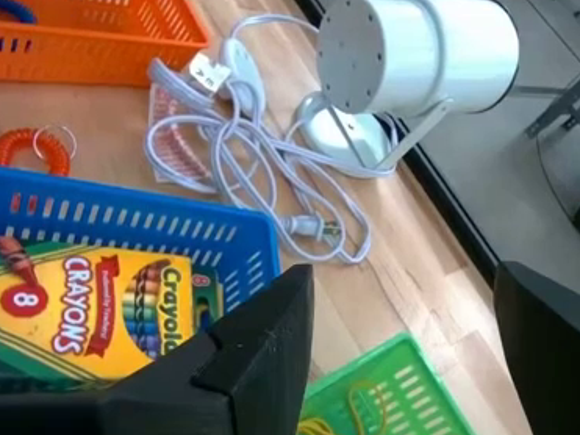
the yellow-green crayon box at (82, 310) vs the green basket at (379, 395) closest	yellow-green crayon box
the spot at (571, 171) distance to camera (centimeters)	289.9
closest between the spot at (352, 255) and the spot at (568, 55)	spot at (352, 255)
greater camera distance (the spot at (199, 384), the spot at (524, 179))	spot at (524, 179)
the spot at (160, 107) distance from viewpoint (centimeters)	38.3
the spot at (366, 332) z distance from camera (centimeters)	37.9
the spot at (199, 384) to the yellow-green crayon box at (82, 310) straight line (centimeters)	22.0
